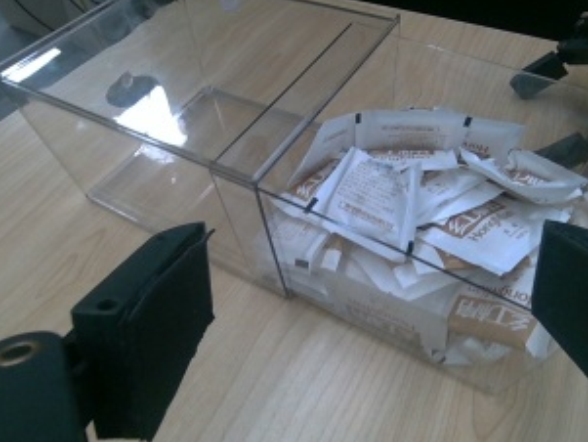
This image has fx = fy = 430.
(1) quick q: the sachets at (x=401, y=194) under 0.3 m from the cam? Answer yes or no.
Solution: yes
(2) The surface at (x=397, y=358) is less than 0.37 m from camera, true? Answer yes or no.
Solution: yes
(3) Which is nearest the camera out of the surface at (x=137, y=165) and the surface at (x=571, y=53)? Answer in a sentence.
Solution: The surface at (x=137, y=165) is closer to the camera.
(4) Distance of the surface at (x=96, y=333) from the lens? Report lengths in m. Tell me briefly.
Solution: About 0.066 m from the camera.
